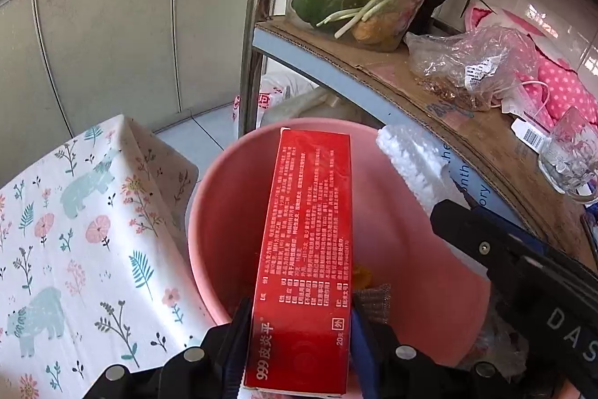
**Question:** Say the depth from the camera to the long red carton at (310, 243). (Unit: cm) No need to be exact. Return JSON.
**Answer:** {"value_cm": 12}

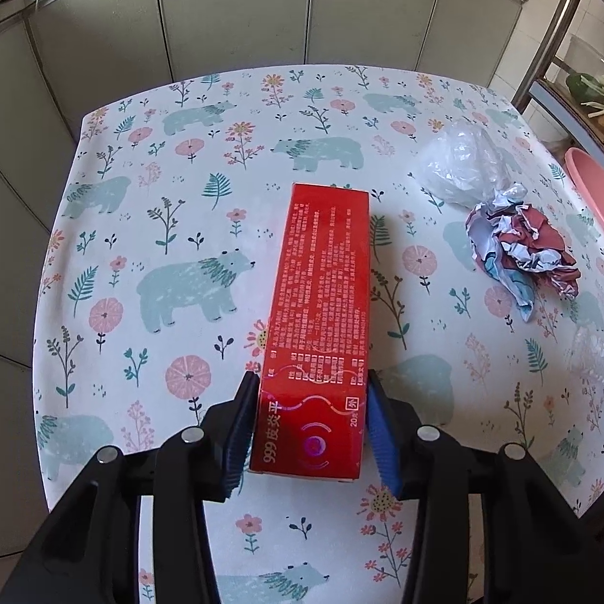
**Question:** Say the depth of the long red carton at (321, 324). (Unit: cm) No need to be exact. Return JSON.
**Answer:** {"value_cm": 12}

